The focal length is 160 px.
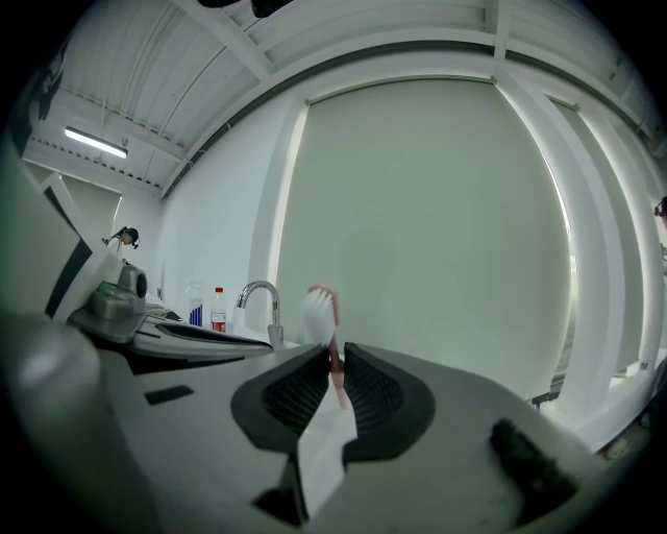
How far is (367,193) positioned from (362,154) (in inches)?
9.95

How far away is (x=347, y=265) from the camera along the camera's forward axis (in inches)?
26.14

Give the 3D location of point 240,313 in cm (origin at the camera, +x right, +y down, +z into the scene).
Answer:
(-44.4, 22.3, 64.5)

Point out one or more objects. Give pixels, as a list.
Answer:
- toothbrush (319, 313)

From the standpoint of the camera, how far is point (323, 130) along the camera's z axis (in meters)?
0.861

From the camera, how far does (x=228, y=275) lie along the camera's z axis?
0.722 m

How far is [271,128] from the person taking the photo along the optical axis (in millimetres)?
855

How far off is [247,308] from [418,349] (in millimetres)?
736

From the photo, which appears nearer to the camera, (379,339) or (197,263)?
(379,339)

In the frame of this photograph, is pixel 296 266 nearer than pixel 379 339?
No

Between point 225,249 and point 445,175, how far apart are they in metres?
1.166

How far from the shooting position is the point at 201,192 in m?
1.164

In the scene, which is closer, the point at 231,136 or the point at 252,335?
the point at 252,335

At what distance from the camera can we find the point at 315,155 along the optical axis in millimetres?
839

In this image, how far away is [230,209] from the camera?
0.826 m

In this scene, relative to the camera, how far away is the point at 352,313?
62.6cm

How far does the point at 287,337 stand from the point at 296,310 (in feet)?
0.497

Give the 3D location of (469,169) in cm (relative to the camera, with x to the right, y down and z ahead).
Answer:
(60.5, -43.5, 52.0)
